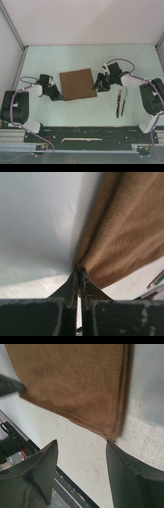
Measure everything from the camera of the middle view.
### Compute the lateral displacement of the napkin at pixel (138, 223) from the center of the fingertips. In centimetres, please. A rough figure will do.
Close to 6 cm right.

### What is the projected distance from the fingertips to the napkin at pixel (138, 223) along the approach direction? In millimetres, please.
Around 41 mm forward.

